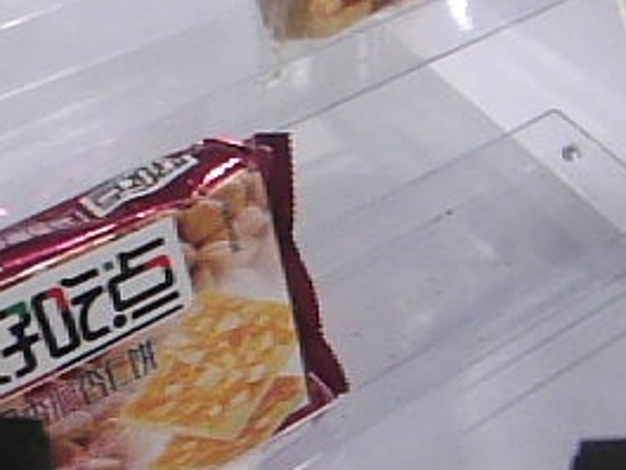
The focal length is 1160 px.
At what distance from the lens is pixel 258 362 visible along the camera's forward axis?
41.3cm

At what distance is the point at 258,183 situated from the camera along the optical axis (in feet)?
1.257

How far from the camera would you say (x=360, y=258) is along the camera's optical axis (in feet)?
1.716

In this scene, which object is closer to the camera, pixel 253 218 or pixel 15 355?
pixel 15 355

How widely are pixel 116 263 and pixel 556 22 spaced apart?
1.190 feet

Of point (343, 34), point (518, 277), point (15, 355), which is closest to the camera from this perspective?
point (15, 355)

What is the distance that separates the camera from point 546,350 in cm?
48.7

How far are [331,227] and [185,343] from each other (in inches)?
6.32

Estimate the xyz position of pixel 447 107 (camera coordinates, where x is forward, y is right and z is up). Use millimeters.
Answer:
(592, 69, 65)

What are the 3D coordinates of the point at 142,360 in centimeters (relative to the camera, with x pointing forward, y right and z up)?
(38.0, -5.6, -4.1)

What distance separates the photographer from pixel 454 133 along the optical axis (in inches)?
22.81

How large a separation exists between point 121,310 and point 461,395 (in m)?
0.166

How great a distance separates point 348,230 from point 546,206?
0.095 m

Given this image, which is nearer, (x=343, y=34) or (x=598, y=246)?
(x=343, y=34)

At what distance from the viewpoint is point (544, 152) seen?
22.36 inches

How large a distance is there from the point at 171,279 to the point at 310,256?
15.6cm

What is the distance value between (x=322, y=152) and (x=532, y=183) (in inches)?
4.07

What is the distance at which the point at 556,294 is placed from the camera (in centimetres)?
50.9

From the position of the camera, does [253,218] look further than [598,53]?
No

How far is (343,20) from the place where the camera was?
0.433 meters

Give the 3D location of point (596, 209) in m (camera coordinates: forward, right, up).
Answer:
(0.541, 0.133, 0.012)

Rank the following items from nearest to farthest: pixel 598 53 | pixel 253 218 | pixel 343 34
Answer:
1. pixel 253 218
2. pixel 343 34
3. pixel 598 53

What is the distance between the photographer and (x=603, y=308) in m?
0.503
